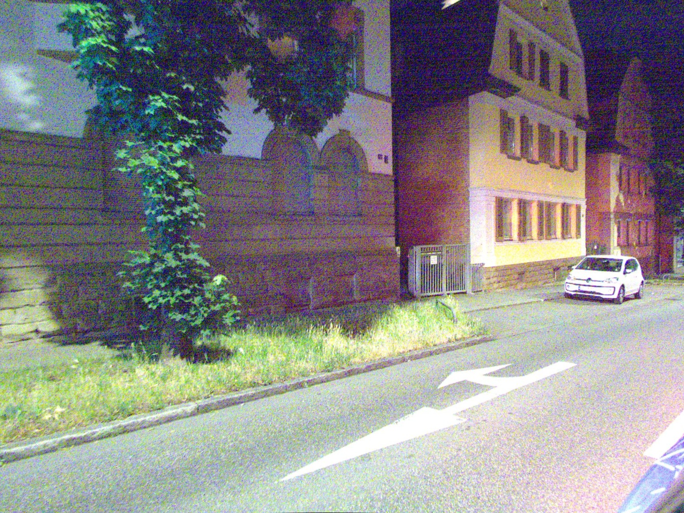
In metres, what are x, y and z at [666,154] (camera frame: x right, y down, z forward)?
(17.26, -5.24, 23.16)

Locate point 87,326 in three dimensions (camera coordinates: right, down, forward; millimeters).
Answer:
(-4013, 1062, 6581)

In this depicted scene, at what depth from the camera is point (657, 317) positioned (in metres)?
10.5

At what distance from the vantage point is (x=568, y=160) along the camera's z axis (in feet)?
65.0

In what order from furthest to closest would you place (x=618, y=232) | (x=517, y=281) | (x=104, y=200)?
(x=618, y=232)
(x=517, y=281)
(x=104, y=200)

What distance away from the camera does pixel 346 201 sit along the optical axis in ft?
34.6

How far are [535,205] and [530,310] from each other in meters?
7.78

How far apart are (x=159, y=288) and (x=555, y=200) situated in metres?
18.4

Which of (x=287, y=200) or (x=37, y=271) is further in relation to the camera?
(x=287, y=200)

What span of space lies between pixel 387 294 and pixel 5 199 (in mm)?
8267

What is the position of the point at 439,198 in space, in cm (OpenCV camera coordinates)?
(369, -211, 1615)

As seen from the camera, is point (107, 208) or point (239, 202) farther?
point (239, 202)

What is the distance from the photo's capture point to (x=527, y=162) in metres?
16.6

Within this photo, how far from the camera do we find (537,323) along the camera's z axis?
9.33 metres

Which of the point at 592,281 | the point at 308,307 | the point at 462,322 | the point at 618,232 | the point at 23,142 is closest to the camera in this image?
the point at 23,142

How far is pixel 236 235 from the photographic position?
8368 millimetres

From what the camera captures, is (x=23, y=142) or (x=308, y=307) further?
(x=308, y=307)

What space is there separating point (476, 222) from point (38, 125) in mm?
12875

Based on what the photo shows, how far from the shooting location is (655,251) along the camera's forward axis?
29.2 m

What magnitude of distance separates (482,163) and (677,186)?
15.9m

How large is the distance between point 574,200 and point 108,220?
64.4 feet

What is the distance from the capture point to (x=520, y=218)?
16.3 m

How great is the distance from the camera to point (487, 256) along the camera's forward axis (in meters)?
14.8
